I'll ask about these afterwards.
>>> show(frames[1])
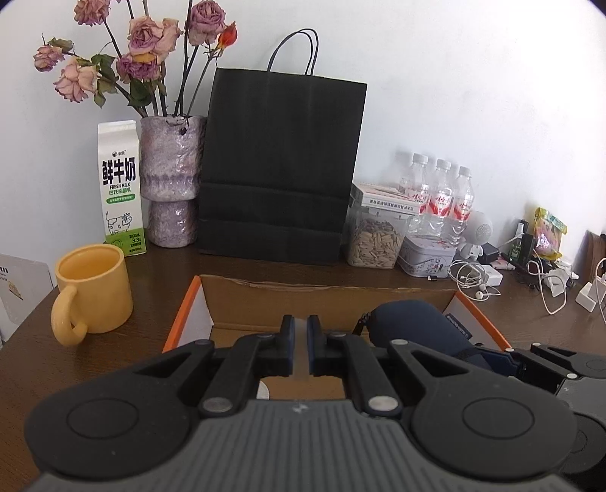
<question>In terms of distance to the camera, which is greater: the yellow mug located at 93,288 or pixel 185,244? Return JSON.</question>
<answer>{"value": "pixel 185,244"}</answer>
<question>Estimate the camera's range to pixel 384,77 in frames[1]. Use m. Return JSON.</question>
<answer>{"value_m": 0.479}</answer>
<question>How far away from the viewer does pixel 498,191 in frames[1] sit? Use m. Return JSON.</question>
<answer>{"value_m": 0.597}</answer>
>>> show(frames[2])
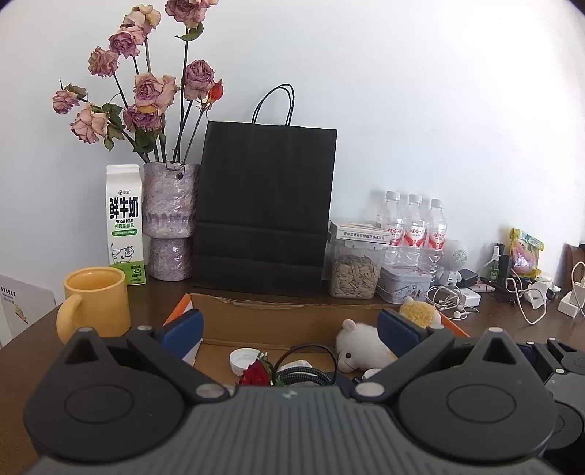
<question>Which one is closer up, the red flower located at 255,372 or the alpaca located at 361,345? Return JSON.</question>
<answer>{"value": "red flower"}</answer>
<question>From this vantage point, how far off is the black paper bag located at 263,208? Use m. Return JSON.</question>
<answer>{"value_m": 0.501}</answer>
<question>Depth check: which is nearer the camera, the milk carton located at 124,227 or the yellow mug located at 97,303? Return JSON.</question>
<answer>{"value": "yellow mug"}</answer>
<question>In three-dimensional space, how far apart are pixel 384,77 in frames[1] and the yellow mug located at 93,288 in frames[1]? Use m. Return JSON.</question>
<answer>{"value_m": 0.605}</answer>
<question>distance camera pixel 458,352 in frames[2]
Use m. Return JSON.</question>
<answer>{"value_m": 0.077}</answer>
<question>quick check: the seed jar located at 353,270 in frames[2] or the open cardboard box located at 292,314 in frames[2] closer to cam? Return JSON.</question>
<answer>{"value": "open cardboard box"}</answer>
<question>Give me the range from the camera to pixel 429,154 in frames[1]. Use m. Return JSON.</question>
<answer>{"value_m": 0.554}</answer>
